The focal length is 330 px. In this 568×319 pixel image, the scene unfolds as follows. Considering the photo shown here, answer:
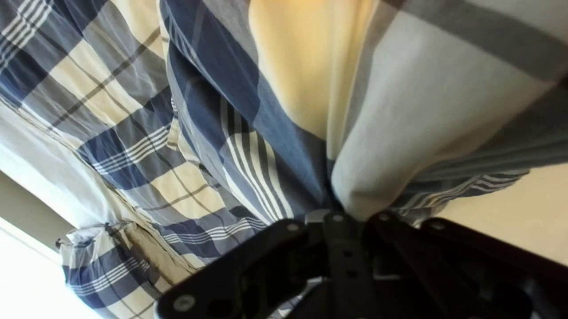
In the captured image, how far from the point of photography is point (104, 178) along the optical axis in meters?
0.918

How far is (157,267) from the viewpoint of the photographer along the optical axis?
1071 mm

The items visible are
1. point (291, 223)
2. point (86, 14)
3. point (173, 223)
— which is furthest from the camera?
point (173, 223)

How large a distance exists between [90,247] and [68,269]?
0.115 meters

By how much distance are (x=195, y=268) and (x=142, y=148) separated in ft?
1.740

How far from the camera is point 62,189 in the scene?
1.062 meters

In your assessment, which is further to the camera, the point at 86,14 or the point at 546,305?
the point at 86,14

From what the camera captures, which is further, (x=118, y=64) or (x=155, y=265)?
(x=155, y=265)

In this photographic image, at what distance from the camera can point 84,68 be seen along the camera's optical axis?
2.092ft

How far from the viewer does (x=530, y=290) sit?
9.4 centimetres

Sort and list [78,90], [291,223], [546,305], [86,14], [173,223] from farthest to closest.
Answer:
1. [173,223]
2. [78,90]
3. [86,14]
4. [291,223]
5. [546,305]

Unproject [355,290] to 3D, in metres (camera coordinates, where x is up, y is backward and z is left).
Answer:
(-0.032, -0.081, -0.017)

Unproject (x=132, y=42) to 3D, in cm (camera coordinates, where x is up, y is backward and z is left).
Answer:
(20.2, -55.2, 25.9)

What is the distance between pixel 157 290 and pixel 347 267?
44.67 inches

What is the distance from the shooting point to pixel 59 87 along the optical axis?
68.7cm

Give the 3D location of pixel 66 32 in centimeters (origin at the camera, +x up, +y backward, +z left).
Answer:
(23.0, -58.0, 39.0)

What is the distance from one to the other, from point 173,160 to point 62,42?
300mm

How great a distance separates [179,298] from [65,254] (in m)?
1.228

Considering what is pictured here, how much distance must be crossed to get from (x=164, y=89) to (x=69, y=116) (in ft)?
1.024

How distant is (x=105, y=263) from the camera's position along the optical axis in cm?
99.5

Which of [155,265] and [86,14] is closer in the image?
[86,14]

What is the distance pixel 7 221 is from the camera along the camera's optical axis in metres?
1.240

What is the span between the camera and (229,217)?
2.687 ft
